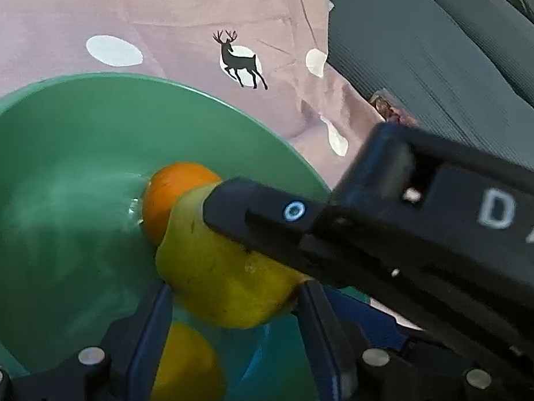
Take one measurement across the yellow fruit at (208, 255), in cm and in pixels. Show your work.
Actual span ~ 4.9 cm
Endpoints: (170, 216), (270, 317)
Apparent span = sqrt((270 - 170)**2 + (317 - 216)**2) = 142 px
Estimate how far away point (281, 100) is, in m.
0.491
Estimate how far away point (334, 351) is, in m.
0.080
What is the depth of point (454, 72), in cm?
56.8
